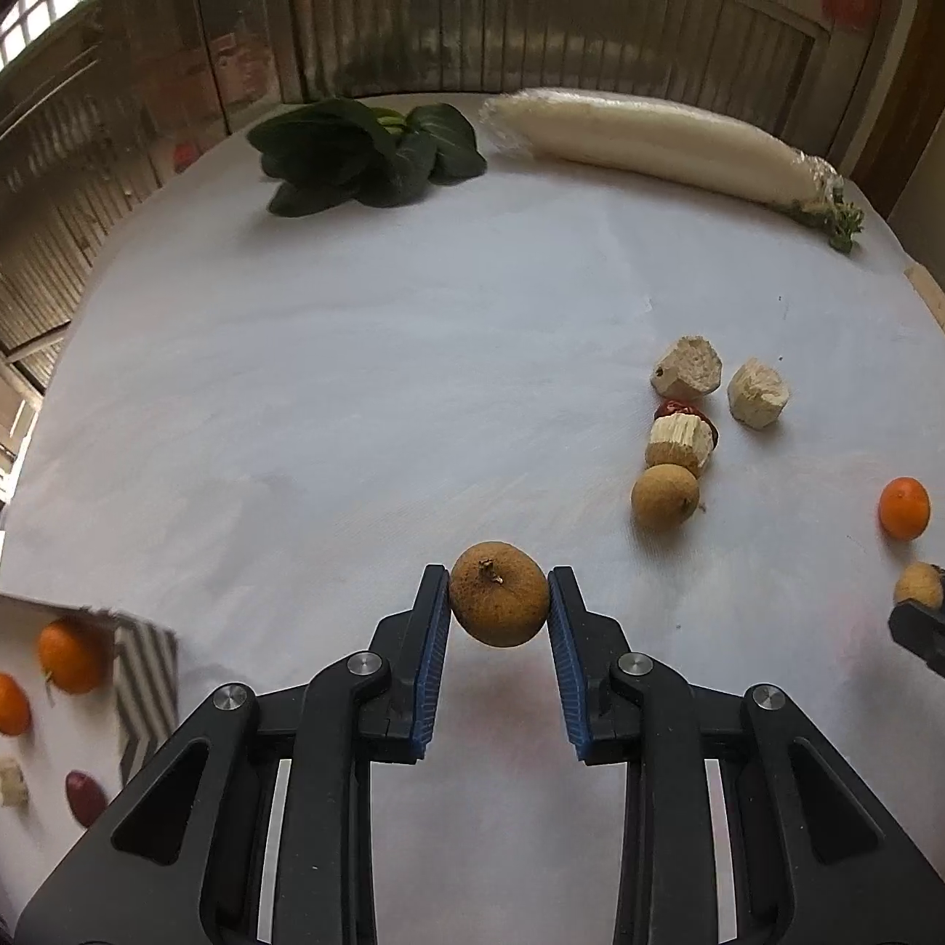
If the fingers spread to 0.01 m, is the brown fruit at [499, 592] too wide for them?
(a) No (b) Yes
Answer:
b
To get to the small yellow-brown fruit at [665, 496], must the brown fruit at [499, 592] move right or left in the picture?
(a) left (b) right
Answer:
b
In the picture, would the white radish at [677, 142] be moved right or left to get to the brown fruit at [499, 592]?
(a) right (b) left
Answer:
b
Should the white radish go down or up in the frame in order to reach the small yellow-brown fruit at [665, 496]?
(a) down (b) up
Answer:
a
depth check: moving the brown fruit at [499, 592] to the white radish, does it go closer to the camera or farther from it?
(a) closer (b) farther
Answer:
b
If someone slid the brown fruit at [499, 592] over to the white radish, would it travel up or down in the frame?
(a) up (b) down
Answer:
a
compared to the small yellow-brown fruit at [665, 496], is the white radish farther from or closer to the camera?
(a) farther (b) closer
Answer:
a
